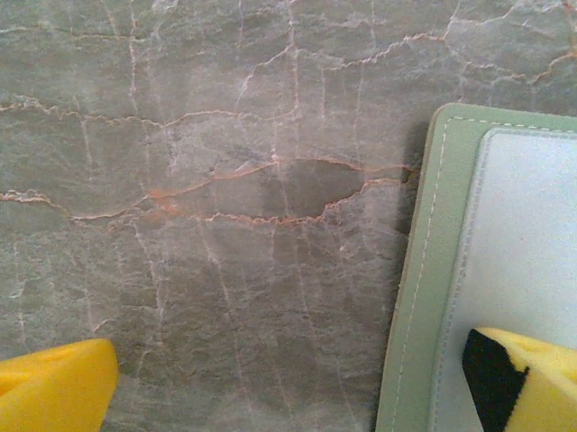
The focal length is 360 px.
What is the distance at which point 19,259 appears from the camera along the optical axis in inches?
4.18

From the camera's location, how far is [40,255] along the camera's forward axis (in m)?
0.11

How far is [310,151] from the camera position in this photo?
98 mm

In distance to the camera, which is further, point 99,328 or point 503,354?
point 99,328

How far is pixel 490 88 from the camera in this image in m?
0.09

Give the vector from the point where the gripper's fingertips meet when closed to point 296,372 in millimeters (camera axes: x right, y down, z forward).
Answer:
(2, 10, 8)

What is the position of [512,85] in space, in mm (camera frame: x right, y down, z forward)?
(61, -35, 93)

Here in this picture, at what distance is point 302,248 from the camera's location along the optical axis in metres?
0.10

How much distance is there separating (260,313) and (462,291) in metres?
0.06

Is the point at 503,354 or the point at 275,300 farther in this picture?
the point at 275,300

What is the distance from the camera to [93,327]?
4.16 inches

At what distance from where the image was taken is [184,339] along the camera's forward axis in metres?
0.10

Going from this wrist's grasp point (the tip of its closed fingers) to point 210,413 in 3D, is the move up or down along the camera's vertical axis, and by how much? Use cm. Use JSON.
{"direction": "down", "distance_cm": 2.4}

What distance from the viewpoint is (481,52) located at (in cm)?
9.4

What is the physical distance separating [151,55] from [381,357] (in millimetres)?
108

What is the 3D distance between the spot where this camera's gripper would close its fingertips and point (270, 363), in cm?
1.3

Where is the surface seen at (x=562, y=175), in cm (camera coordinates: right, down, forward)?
(7.0, -1.1, 8.8)

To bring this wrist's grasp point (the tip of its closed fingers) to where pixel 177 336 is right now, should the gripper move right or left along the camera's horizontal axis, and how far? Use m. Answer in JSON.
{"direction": "left", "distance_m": 0.033}

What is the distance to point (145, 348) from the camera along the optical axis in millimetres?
105

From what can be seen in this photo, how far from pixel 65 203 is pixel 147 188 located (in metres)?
0.03

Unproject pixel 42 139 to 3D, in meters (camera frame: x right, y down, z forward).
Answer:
(-0.071, -0.023, 0.104)

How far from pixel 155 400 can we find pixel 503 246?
107 mm

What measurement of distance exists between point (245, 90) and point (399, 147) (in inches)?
1.78

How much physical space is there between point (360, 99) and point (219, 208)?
0.05 metres
